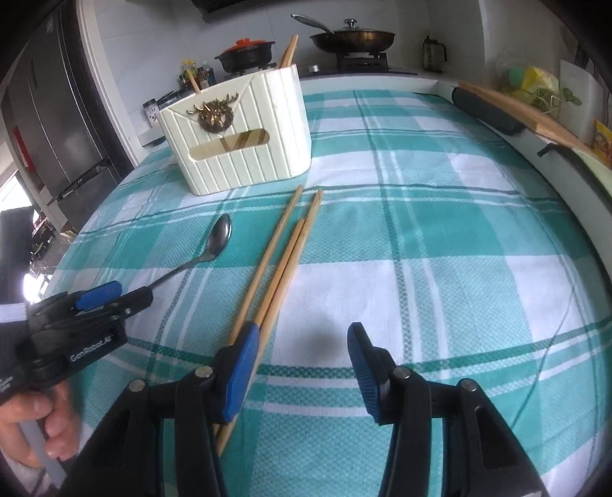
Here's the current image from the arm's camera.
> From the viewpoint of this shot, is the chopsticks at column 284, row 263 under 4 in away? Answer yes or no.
No
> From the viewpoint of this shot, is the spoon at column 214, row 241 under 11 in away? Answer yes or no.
Yes
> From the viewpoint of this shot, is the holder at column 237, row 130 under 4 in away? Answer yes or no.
No
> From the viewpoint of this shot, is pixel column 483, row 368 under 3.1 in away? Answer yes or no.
No
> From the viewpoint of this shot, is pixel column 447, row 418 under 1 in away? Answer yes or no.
No
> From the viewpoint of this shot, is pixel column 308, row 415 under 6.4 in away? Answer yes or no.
Yes
